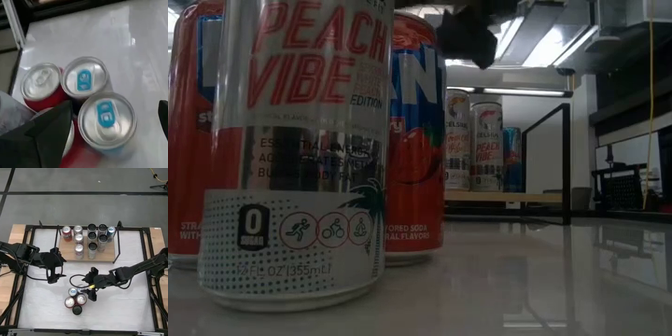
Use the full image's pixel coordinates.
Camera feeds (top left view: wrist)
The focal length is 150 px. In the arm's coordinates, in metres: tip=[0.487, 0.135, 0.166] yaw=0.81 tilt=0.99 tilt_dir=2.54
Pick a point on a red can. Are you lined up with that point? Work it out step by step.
Red can: at (40, 81)
Spot straight below the gripper: (120, 122)
Offset right in the picture ≈ -0.094 m
Offset up in the picture ≈ 0.058 m
Picture right, in the arm's axes = (cos(yaw), sin(yaw)) = (cos(0.81), sin(0.81)) = (0.689, 0.724)
Picture up, in the arm's axes = (-sin(yaw), cos(yaw)) = (-0.724, 0.689)
Move = offset right · picture right + offset up · picture up = -0.094 · (0.689, 0.724) + 0.058 · (-0.724, 0.689) = (-0.107, -0.028) m
Goal = tip + move = (0.487, 0.135) + (-0.107, -0.028) = (0.380, 0.107) m
Distance to move = √((-0.107)² + (-0.028)²) = 0.111 m
Lined up (within 0.02 m)? 0.111 ≥ 0.02, so no
